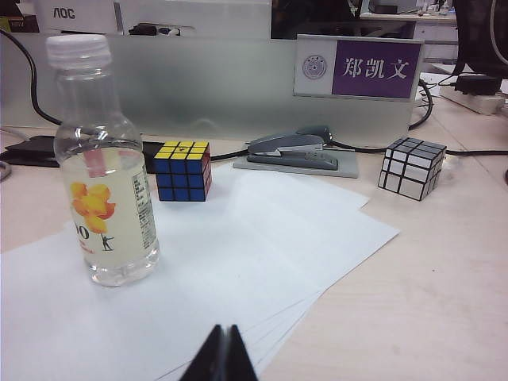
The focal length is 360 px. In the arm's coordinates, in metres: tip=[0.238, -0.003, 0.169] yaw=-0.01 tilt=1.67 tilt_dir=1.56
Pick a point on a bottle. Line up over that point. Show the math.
Bottle: at (104, 170)
Going straight down, the gripper lands: below the image
Offset right in the image: about -0.109 m
Offset up in the image: about 0.174 m
Image right, in the arm's axes = (cos(yaw), sin(yaw)) = (cos(-0.01), sin(-0.01)) = (1.000, -0.010)
Image up, in the arm's axes = (-sin(yaw), cos(yaw)) = (0.010, 1.000)
Move = offset right * image right + offset up * image up = -0.109 * (1.000, -0.010) + 0.174 * (0.010, 1.000) = (-0.107, 0.175) m
Goal = tip + move = (0.238, -0.003) + (-0.107, 0.175) = (0.131, 0.172) m
Length of the move = sqrt((-0.107)^2 + 0.175^2) = 0.205 m
Lined up before the move (within 0.02 m)? 0.205 >= 0.02, so no
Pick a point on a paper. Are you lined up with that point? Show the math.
Paper: at (231, 263)
Going straight down, the gripper lands: below the image
Offset right in the image: about -0.022 m
Offset up in the image: about 0.210 m
Image right, in the arm's axes = (cos(yaw), sin(yaw)) = (cos(-0.01), sin(-0.01)) = (1.000, -0.010)
Image up, in the arm's axes = (-sin(yaw), cos(yaw)) = (0.010, 1.000)
Move = offset right * image right + offset up * image up = -0.022 * (1.000, -0.010) + 0.210 * (0.010, 1.000) = (-0.020, 0.210) m
Goal = tip + move = (0.238, -0.003) + (-0.020, 0.210) = (0.218, 0.207) m
Length of the move = sqrt((-0.020)^2 + 0.210^2) = 0.211 m
Lined up (within 0.02 m)? 0.211 >= 0.02, so no
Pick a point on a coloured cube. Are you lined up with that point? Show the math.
Coloured cube: at (183, 168)
Going straight down, the gripper lands: below the image
Offset right in the image: about -0.086 m
Offset up in the image: about 0.320 m
Image right, in the arm's axes = (cos(yaw), sin(yaw)) = (cos(-0.01), sin(-0.01)) = (1.000, -0.010)
Image up, in the arm's axes = (-sin(yaw), cos(yaw)) = (0.010, 1.000)
Move = offset right * image right + offset up * image up = -0.086 * (1.000, -0.010) + 0.320 * (0.010, 1.000) = (-0.083, 0.321) m
Goal = tip + move = (0.238, -0.003) + (-0.083, 0.321) = (0.155, 0.318) m
Length of the move = sqrt((-0.083)^2 + 0.321^2) = 0.332 m
Lined up (within 0.02 m)? 0.332 >= 0.02, so no
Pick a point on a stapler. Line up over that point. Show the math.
Stapler: at (294, 150)
Going straight down, the gripper lands: below the image
Offset right in the image: about 0.051 m
Offset up in the image: about 0.430 m
Image right, in the arm's axes = (cos(yaw), sin(yaw)) = (cos(-0.01), sin(-0.01)) = (1.000, -0.010)
Image up, in the arm's axes = (-sin(yaw), cos(yaw)) = (0.010, 1.000)
Move = offset right * image right + offset up * image up = 0.051 * (1.000, -0.010) + 0.430 * (0.010, 1.000) = (0.055, 0.429) m
Goal = tip + move = (0.238, -0.003) + (0.055, 0.429) = (0.293, 0.426) m
Length of the move = sqrt(0.055^2 + 0.429^2) = 0.433 m
Lined up before the move (within 0.02 m)? 0.433 >= 0.02, so no
